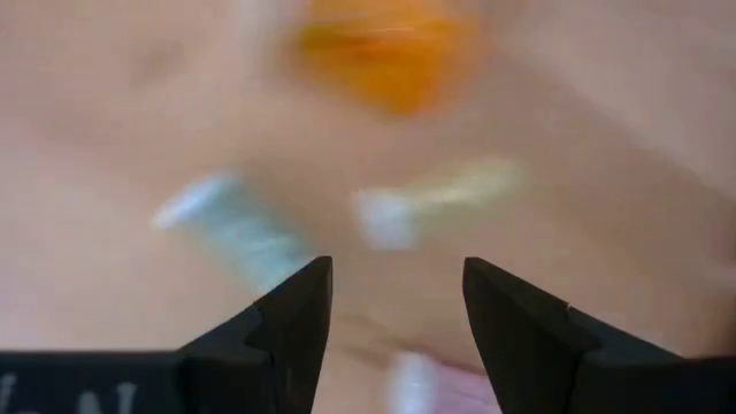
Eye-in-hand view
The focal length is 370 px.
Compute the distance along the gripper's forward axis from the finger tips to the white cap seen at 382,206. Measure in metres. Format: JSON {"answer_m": 0.062}
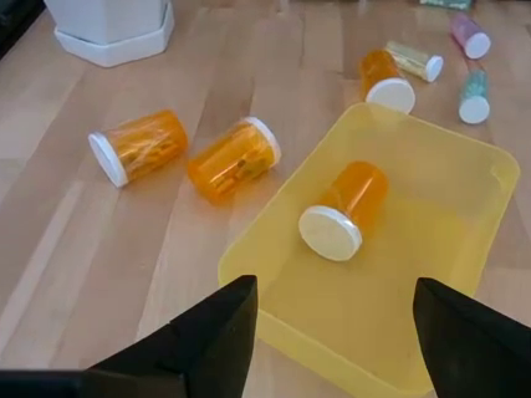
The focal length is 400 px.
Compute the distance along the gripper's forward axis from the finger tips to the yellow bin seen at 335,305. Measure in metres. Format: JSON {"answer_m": 0.146}
